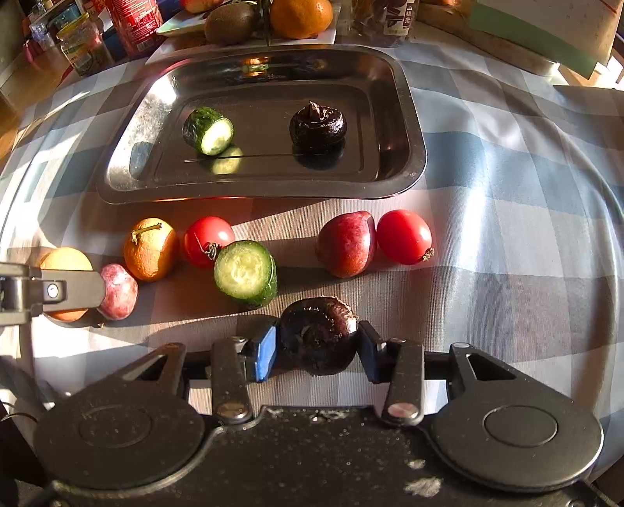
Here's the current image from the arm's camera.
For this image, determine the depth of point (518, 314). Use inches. The depth is 6.6 inches.
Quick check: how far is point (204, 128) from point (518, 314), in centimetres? It comes to 26.7 centimetres.
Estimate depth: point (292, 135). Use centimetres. 20.8 centimetres or so.
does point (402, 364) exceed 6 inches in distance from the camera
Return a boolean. False
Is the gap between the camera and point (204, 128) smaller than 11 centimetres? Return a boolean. False
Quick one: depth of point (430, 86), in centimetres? About 25.3 centimetres.
